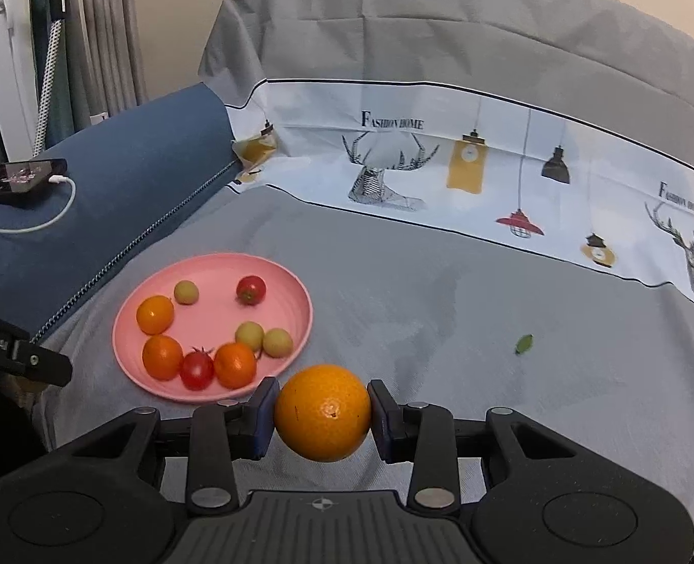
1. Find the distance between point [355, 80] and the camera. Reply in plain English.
It's 59 centimeters away.
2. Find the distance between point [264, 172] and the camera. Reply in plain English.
It's 62 centimeters away.
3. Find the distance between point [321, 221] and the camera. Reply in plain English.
It's 52 centimeters away.
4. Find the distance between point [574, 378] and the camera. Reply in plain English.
It's 32 centimeters away.
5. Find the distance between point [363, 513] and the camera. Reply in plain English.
It's 5 centimeters away.
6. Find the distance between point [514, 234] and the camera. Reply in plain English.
It's 51 centimeters away.
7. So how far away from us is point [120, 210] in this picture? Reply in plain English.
Roughly 38 centimeters from the viewpoint.
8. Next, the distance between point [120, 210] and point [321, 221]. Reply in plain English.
approx 26 centimeters
